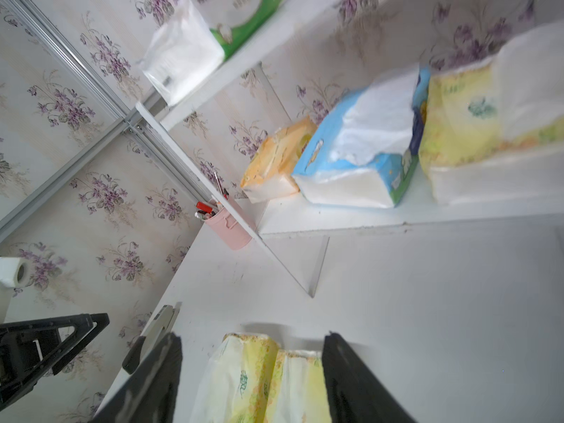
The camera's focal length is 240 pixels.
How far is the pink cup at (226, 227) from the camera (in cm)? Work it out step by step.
True size ≈ 10.7 cm
Opposite edges: (215, 215), (243, 246)
Apparent size = √((243 − 215)² + (246 − 215)²) = 42 px
Depth = focal length × true size ÷ apparent size = 240 × 10.7 ÷ 42 = 61.1 cm
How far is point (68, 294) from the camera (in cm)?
59.5
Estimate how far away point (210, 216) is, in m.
0.575
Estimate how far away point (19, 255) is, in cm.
54.1
